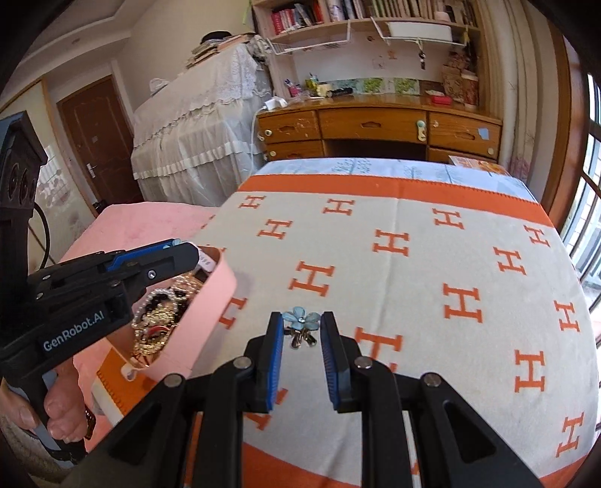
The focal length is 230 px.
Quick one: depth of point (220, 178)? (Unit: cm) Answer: Approx. 133.6 cm
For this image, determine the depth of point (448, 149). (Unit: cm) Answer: Approx. 75.1 cm
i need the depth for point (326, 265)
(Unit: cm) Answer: Approx. 27.8 cm
